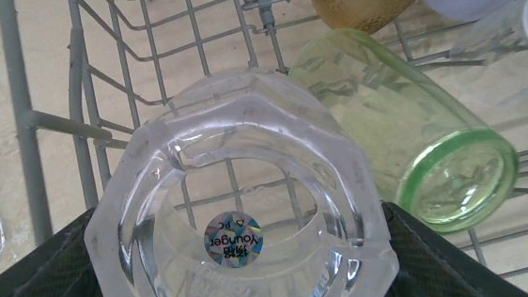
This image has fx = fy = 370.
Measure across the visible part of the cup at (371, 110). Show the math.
True size ~ 15.5 cm
Edge pixels: (300, 53), (494, 209)
Apparent size = sqrt((494 - 300)**2 + (209 - 53)**2) = 249 px
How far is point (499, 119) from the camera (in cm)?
33.4
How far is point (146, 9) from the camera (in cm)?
35.1
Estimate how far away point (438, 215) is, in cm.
18.1
